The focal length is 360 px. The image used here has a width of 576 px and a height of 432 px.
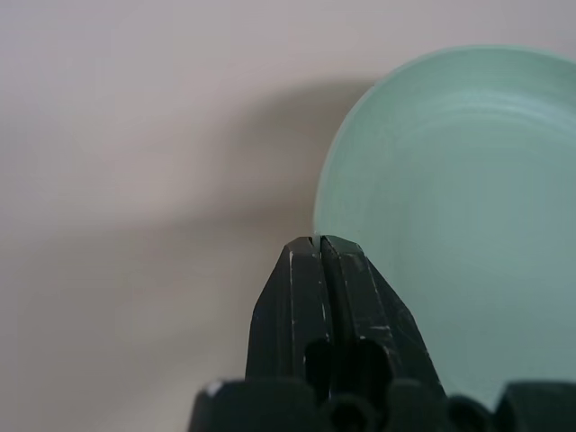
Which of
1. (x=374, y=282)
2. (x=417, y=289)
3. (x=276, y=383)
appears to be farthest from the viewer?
(x=417, y=289)

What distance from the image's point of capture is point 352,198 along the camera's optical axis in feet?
0.43

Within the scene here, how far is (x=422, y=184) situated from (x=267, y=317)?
0.10m

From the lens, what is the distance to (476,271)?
5.25 inches

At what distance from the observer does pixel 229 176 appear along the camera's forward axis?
0.15 meters

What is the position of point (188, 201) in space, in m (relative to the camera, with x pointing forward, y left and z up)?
(0.148, 0.042, 0.007)

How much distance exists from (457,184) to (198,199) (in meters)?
0.11

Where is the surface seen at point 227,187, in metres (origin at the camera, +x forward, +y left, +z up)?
(0.153, 0.026, 0.013)

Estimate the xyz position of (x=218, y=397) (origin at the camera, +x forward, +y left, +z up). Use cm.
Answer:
(4.9, 1.0, -2.5)

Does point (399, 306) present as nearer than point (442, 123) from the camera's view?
Yes

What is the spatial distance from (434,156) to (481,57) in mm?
48

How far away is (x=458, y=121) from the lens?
153mm

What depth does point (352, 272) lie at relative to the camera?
7.5 centimetres

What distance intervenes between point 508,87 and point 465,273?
89mm

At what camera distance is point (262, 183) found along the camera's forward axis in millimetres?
155

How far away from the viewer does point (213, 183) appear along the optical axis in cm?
15.3

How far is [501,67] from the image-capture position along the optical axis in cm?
15.2

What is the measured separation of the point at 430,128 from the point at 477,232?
47mm

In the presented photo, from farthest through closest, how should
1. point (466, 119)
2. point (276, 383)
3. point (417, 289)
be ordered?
point (466, 119)
point (417, 289)
point (276, 383)

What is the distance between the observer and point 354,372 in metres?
0.07

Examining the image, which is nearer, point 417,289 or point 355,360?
point 355,360

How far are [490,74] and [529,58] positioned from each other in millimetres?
18
